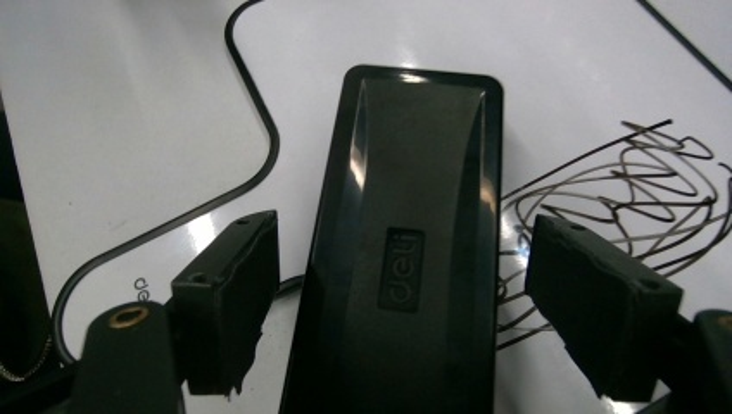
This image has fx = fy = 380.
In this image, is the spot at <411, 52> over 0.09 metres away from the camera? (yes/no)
yes
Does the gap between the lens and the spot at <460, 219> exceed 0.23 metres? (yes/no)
no
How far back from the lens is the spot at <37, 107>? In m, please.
0.158 metres
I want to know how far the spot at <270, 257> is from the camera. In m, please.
0.087 metres
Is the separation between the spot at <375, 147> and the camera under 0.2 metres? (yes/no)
yes
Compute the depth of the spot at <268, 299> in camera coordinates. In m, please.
0.087 metres
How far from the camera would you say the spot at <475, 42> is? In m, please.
0.153 metres
